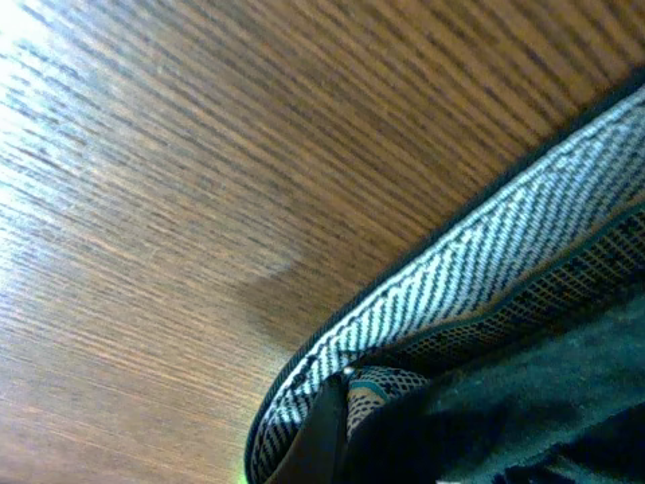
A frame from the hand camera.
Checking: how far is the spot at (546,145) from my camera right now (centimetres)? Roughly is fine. 7 cm
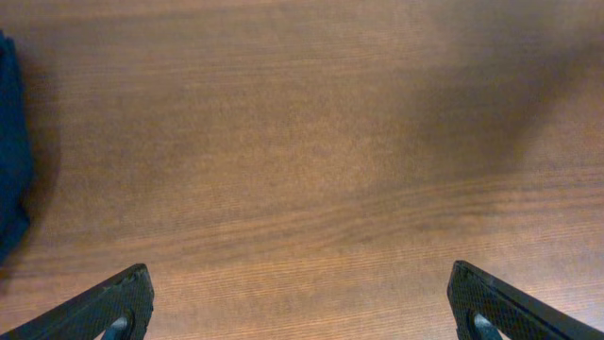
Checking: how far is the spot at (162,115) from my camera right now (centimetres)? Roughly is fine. 30 cm
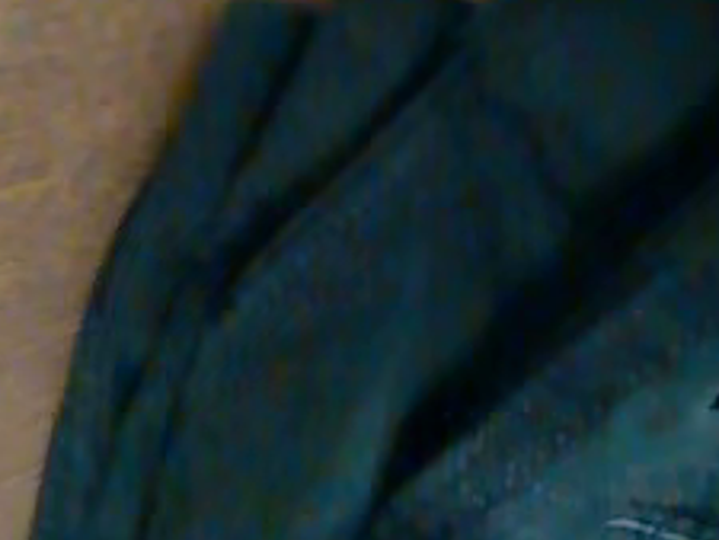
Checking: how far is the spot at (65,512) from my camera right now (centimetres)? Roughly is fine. 20 cm
